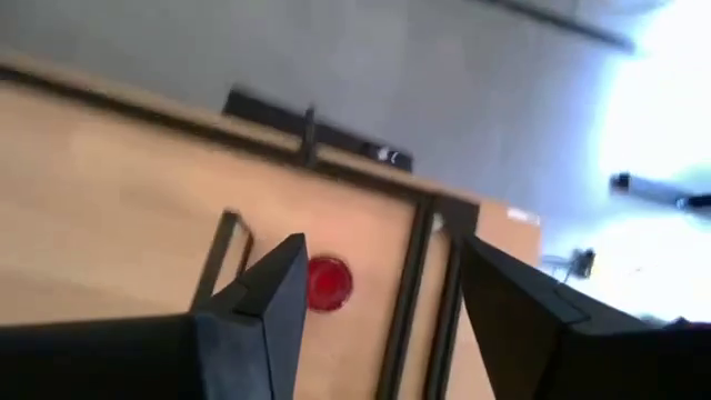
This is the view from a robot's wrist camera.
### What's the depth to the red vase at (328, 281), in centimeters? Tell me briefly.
In camera coordinates, the red vase at (328, 281) has a depth of 39.3 cm.

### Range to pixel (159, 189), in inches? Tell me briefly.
The z-distance from the camera to pixel (159, 189) is 15.9 in.

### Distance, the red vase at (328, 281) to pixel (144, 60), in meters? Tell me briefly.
distance from the red vase at (328, 281) to pixel (144, 60) is roughly 1.287 m

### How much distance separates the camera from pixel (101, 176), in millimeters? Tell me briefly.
From the lens, pixel (101, 176) is about 397 mm away.

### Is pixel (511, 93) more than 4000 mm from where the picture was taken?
No

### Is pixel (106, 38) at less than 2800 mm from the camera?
Yes

